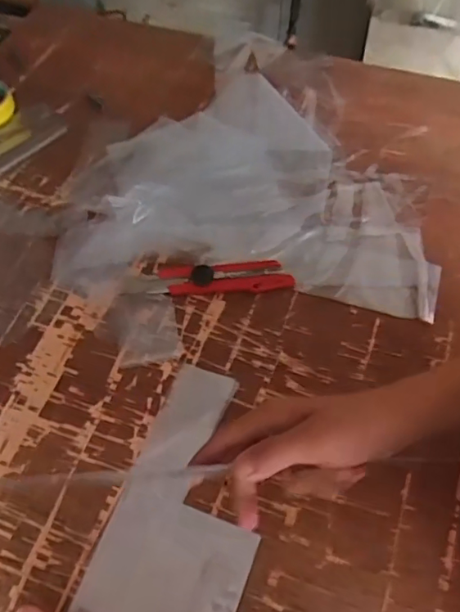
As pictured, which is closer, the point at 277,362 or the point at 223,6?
the point at 277,362

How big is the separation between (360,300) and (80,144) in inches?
15.35

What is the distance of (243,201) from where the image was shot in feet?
1.95

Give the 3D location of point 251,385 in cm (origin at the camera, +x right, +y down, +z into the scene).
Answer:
(2.0, 7.3, 48.3)

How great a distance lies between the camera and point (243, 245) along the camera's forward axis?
568mm

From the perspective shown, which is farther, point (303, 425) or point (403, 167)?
point (403, 167)

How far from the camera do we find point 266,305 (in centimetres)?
52.7

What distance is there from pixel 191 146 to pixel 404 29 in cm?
51.2

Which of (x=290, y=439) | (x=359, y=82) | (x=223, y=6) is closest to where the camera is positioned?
(x=290, y=439)

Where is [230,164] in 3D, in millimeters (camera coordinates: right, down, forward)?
(0, -162, 618)

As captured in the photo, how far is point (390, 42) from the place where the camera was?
3.111 ft

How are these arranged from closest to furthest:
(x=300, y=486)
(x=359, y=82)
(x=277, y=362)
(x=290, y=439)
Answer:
(x=290, y=439), (x=300, y=486), (x=277, y=362), (x=359, y=82)

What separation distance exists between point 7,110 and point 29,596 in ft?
1.94

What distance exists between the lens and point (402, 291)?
52.8cm

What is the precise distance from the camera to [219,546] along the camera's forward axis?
1.341 ft

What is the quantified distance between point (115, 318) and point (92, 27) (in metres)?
0.48

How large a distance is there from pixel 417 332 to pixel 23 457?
1.235 ft

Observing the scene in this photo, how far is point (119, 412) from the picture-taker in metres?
0.47

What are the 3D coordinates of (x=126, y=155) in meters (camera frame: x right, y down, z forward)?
(-0.123, -0.177, 0.638)

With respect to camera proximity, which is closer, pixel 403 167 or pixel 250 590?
pixel 250 590

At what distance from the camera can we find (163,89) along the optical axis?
0.77 meters

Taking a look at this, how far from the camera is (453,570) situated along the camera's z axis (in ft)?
1.29

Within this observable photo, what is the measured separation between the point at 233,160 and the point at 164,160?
8.0 cm
